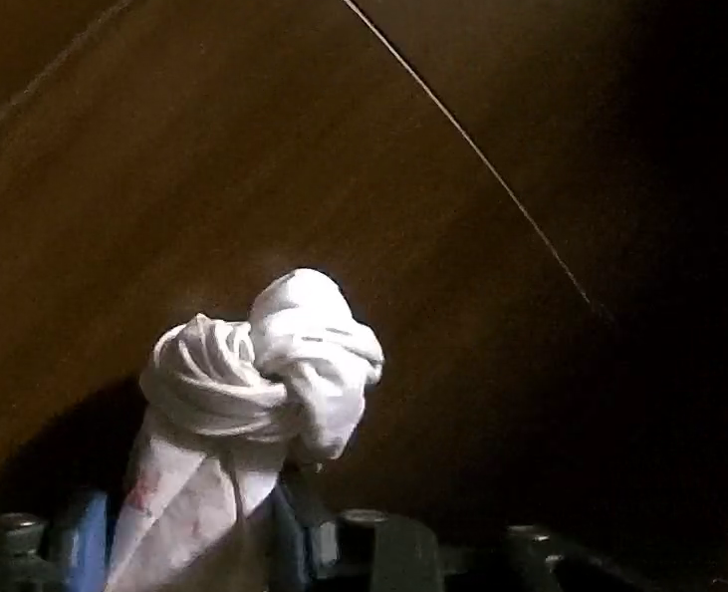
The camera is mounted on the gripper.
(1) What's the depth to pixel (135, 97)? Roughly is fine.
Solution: 0.14 m
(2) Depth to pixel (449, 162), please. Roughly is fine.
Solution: 0.17 m
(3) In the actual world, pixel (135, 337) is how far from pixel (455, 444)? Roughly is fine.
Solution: 0.08 m
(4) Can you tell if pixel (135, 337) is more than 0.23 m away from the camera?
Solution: no
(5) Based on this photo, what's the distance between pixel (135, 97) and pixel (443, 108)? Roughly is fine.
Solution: 0.07 m
